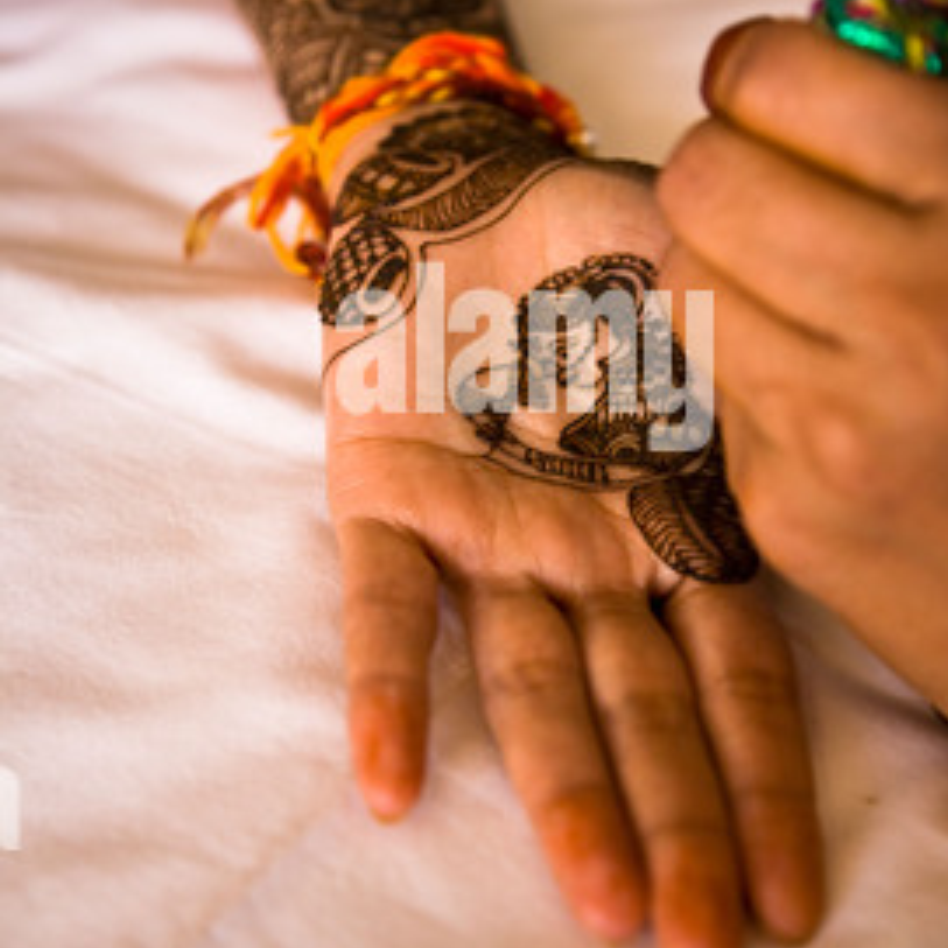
please estimate depth for the woven thread bangle at (x=369, y=110)
Answer in a sentence.
Answer: Along the camera's viewing axis, the woven thread bangle at (x=369, y=110) is 37.1 centimetres out.
